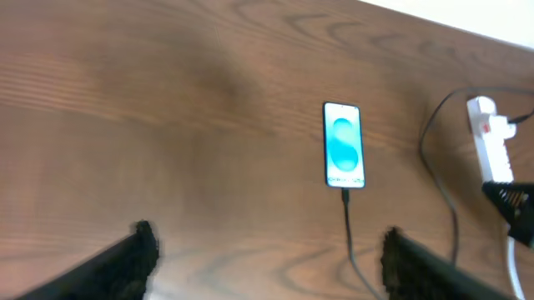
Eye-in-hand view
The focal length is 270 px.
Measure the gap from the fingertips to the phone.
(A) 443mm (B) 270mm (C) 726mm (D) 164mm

A

